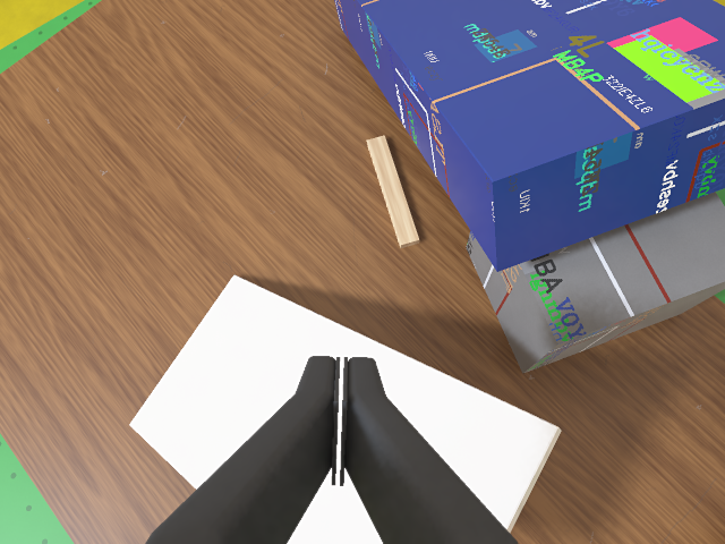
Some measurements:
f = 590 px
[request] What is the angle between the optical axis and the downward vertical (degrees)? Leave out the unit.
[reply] 19
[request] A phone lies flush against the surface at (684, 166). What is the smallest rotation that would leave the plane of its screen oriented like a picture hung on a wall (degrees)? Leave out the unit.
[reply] 24
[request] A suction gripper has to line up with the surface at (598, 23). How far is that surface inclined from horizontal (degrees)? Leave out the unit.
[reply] 24
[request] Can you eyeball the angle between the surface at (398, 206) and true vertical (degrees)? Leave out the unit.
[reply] 90
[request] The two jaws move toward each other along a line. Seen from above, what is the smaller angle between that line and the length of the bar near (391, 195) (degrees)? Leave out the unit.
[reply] 73
